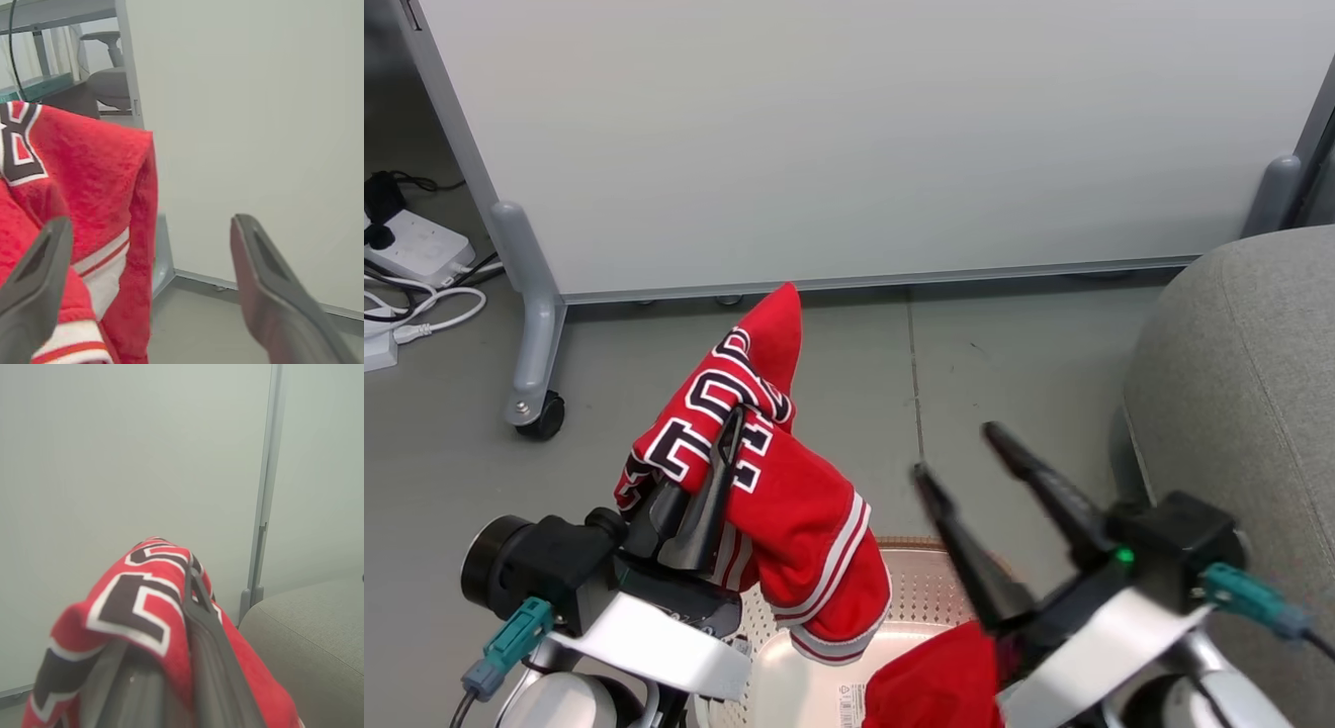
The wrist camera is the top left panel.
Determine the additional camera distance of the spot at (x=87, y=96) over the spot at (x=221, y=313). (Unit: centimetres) Approx. 81.6 cm
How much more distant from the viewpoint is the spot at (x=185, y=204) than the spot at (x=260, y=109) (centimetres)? Approx. 15.9 cm
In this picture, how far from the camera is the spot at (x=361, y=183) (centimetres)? Approx. 67.5 cm
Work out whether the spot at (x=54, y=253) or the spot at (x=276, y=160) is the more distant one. The spot at (x=276, y=160)
